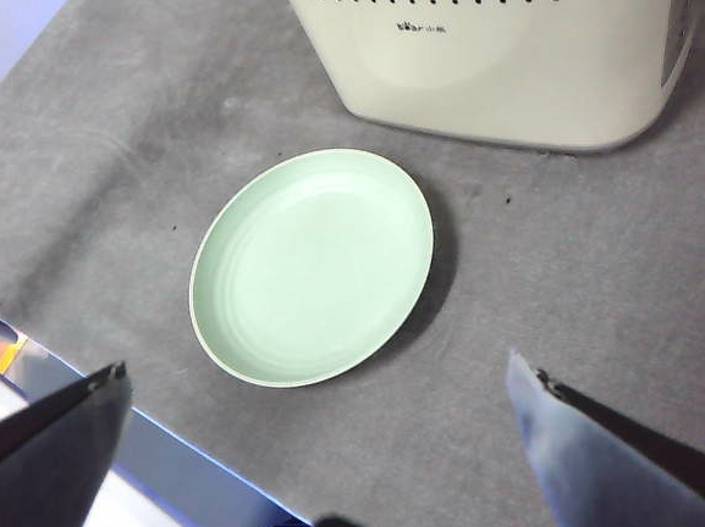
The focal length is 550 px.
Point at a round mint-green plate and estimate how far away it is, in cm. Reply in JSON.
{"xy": [310, 266], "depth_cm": 42.6}
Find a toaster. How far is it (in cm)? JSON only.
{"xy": [544, 64], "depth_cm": 31.3}
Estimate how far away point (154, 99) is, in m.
0.63
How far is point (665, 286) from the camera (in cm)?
32.5
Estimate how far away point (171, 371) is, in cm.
44.1
